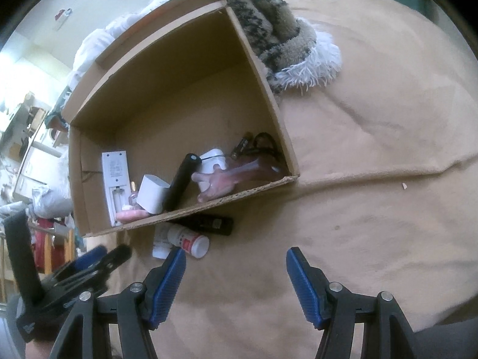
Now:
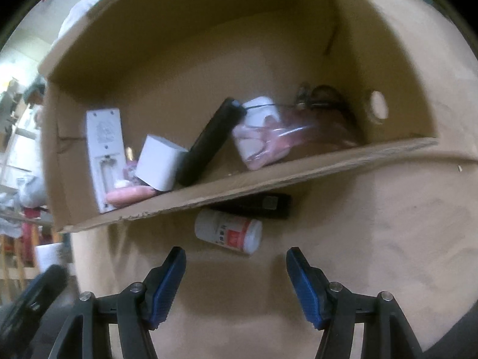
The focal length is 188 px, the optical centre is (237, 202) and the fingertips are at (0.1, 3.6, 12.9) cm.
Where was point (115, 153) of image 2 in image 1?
[123, 184]
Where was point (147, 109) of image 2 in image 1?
[145, 153]
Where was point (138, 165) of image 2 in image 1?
[138, 195]
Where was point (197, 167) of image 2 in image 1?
[175, 199]
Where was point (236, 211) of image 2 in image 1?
[196, 228]
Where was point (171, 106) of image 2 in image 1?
[160, 152]
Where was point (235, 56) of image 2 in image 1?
[202, 113]
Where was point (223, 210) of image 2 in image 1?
[187, 227]
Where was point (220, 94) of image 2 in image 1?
[192, 141]
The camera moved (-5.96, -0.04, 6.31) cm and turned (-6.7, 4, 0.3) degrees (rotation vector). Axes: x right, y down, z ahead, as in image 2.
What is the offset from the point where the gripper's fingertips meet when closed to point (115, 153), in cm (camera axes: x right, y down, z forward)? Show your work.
Same point in image 1: (123, 184)
Lens distortion: too large to triangulate
Depth ≈ 17.2 cm
Right of the camera ≈ -13.6 cm
Down from the camera ≈ -5.5 cm
From the fingertips = (right, down, depth) − fingertips = (-13.6, -5.5, 17.2) − (0.1, 3.6, 12.9) = (-13.7, -9.1, 4.3) cm
Between the fingers? no
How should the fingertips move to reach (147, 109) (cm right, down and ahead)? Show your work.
Same point in image 1: (145, 153)
Lens distortion: large, but it has little effect on this depth
Without the rotation = (145, 153) rotated by (6.7, -4, -0.3) degrees = (124, 127)
Disparity in x = 124 − 147 = -23 px
Pixels from centre = 124 − 237 = -113 px
Depth = (focal length × move right − pixels from centre × move ahead) / disparity = (188 × (-5.96) − (-113) × 6.31) / (-23) = (-1120.48 − (-713.03)) / (-23) = -407.45 / (-23) = 17.7 cm
Right of the camera ≈ -10.3 cm
Down from the camera ≈ -10.6 cm
From the fingertips = (right, down, depth) − fingertips = (-10.3, -10.6, 17.7) − (0.1, 3.6, 12.9) = (-10.4, -14.2, 4.8) cm
Between the fingers? no
